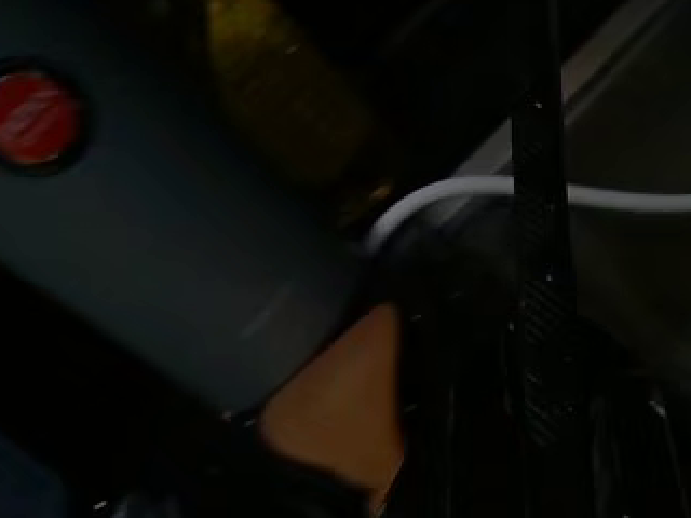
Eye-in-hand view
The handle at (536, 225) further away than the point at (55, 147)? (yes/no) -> No
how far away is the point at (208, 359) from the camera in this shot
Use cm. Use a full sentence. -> The point at (208, 359) has a depth from the camera of 41.2cm.
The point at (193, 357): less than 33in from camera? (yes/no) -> Yes
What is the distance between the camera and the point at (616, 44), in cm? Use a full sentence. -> The distance between the lens and the point at (616, 44) is 49.7cm.
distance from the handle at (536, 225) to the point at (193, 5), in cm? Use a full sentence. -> The direct distance between the handle at (536, 225) and the point at (193, 5) works out to 45.8cm.
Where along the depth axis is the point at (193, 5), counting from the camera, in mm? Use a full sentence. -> The range from the camera to the point at (193, 5) is 520mm.
